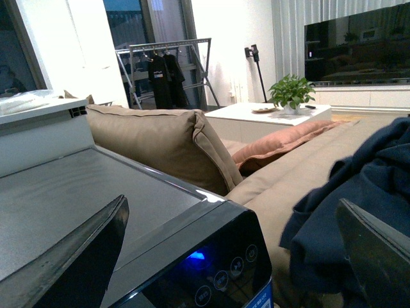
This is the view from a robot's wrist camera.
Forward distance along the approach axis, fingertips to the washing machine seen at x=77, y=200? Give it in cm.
roughly 21.2 cm
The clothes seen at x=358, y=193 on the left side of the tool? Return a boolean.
false
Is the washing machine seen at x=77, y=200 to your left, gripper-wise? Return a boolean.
true
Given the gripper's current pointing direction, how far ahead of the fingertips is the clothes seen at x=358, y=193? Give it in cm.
roughly 11.4 cm
